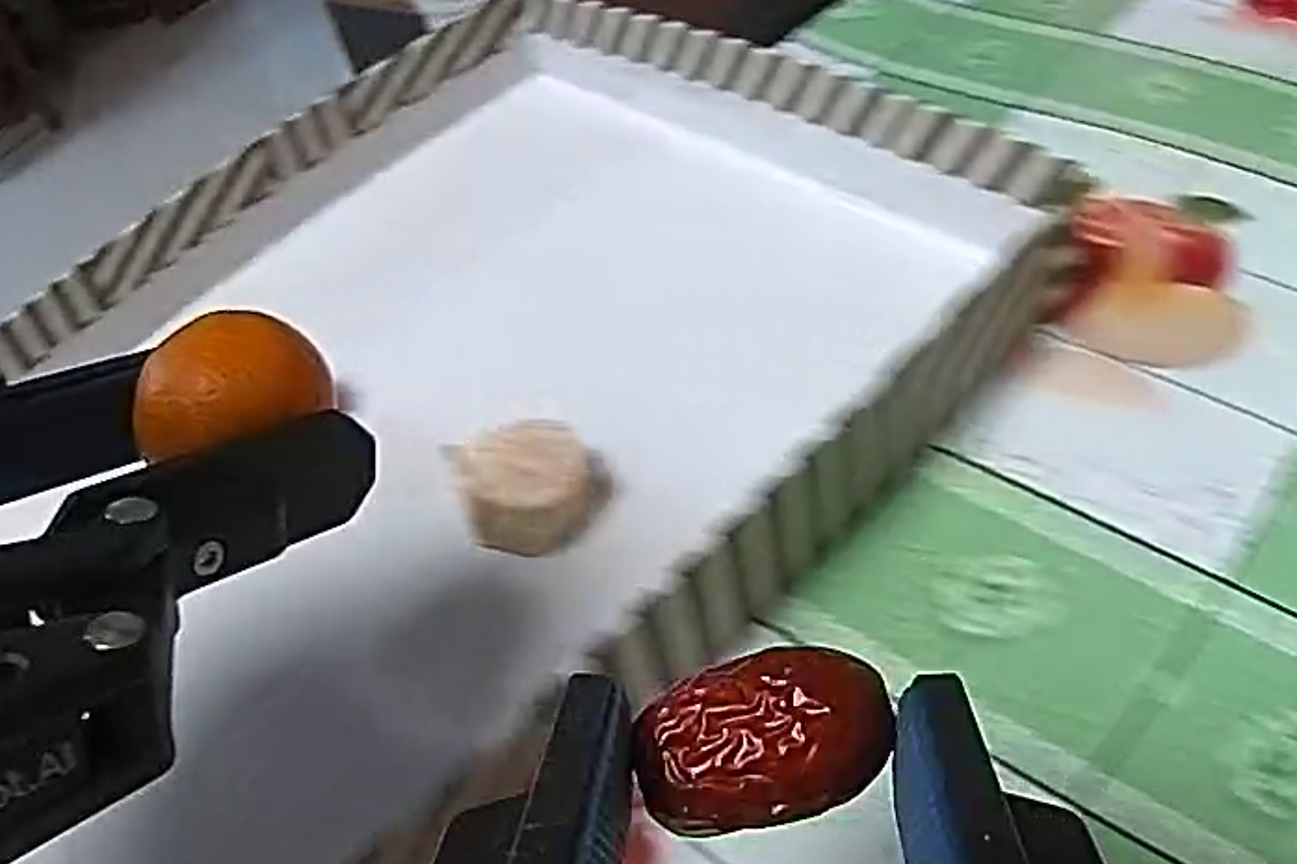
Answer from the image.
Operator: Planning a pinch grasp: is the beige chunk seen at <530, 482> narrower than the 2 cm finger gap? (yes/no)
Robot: No
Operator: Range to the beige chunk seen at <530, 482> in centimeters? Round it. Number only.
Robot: 25
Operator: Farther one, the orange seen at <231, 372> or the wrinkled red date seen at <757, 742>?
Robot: orange
